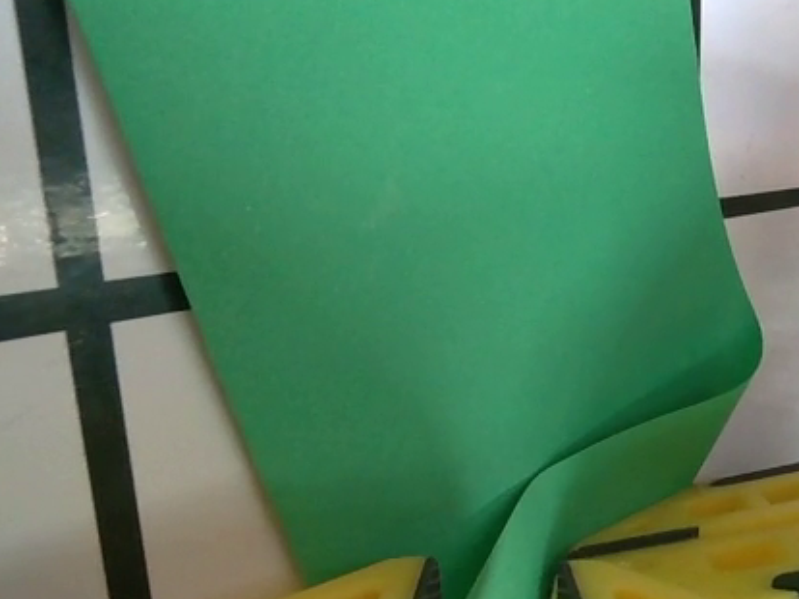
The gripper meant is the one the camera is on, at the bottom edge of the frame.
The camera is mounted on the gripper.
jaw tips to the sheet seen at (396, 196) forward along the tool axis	0.8 inches
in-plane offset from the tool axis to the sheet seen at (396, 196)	0.5 inches left / 1.7 inches up
